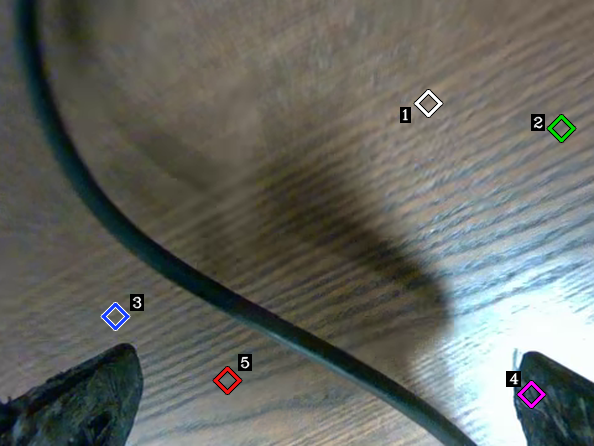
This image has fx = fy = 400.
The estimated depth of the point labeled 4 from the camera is 8.3 cm.
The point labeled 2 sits 10.6 cm from the camera.
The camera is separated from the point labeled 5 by 11.9 cm.
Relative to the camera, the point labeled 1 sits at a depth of 10.8 cm.
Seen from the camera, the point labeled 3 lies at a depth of 12.0 cm.
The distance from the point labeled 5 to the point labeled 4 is 8.0 cm.
